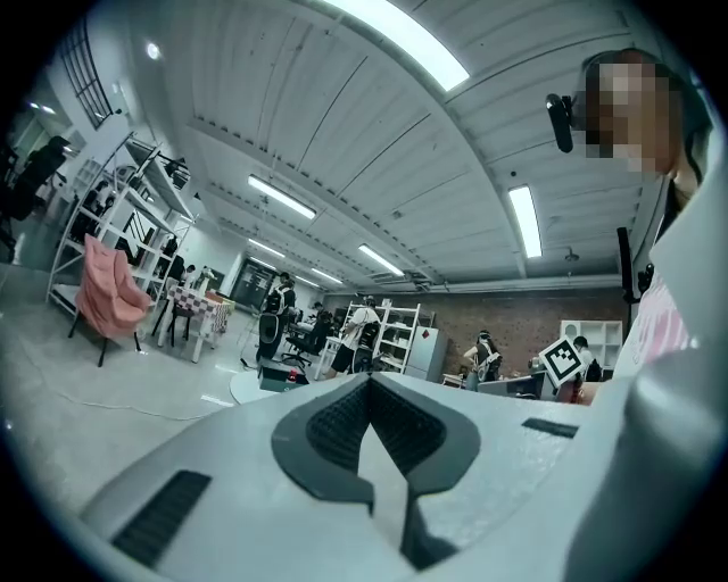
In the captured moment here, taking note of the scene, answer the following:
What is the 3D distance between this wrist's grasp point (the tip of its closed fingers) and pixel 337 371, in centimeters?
261.4

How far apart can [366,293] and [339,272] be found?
1155mm

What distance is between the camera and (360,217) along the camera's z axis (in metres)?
2.87

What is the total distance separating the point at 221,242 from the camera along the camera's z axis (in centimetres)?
420.2

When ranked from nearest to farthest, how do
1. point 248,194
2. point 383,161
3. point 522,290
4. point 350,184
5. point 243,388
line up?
point 243,388, point 383,161, point 350,184, point 522,290, point 248,194

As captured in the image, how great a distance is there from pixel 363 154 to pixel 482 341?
10.018 ft

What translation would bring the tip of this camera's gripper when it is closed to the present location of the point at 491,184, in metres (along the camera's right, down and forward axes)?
(1.274, -1.109, 1.258)

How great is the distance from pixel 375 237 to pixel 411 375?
9.333 ft

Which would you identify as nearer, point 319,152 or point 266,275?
point 319,152

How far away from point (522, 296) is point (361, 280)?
429.6 cm

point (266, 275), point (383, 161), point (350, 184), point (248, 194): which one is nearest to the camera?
point (383, 161)

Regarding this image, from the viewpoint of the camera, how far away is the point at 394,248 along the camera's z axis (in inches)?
129.81

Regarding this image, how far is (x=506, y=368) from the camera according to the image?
2.40 meters

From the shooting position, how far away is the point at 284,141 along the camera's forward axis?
1.75 m

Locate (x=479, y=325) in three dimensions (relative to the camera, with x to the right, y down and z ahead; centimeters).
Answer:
(233.1, 79.0, 313.4)

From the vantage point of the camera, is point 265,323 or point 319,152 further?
point 265,323

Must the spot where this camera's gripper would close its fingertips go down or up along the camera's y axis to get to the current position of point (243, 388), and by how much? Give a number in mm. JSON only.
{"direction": "down", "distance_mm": 376}

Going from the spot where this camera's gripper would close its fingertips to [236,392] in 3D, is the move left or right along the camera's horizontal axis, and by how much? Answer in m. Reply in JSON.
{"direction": "left", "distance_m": 0.519}

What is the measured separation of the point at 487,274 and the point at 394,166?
299.0 cm

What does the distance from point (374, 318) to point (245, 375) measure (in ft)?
6.42

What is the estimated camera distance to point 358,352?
228.5cm

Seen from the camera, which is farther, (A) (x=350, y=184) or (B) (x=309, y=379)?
(B) (x=309, y=379)

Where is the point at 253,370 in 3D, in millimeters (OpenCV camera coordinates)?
(-1674, 1220, 2119)

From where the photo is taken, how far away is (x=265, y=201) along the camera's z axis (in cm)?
256.9

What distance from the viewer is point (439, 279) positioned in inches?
163.25

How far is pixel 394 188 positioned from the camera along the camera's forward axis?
214.2cm

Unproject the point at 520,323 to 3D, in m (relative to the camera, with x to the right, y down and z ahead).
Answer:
(2.839, 0.664, 2.510)
